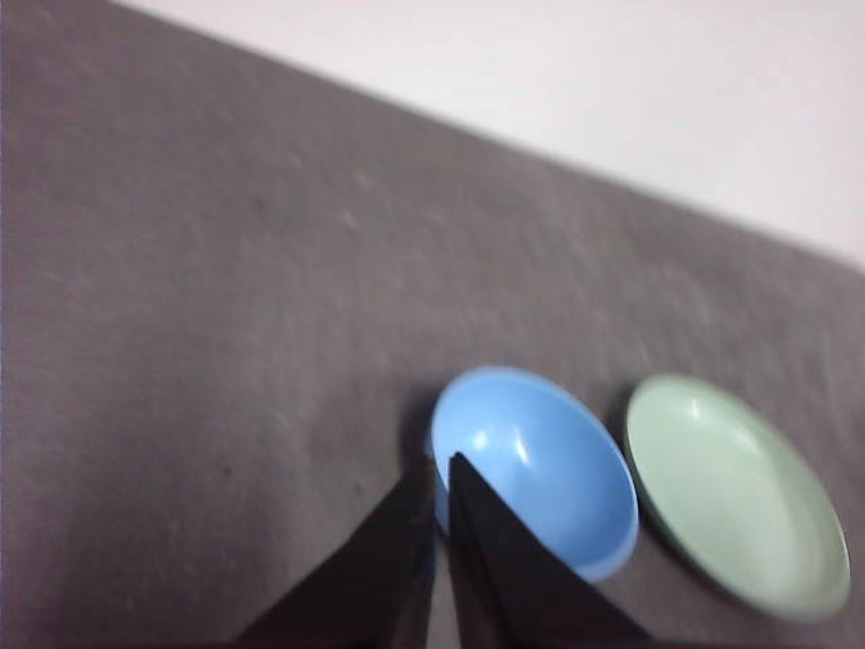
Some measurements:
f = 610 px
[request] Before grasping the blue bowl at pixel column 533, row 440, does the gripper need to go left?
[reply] No.
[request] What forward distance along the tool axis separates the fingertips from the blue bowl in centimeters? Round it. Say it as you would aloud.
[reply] Twenty-six centimetres.
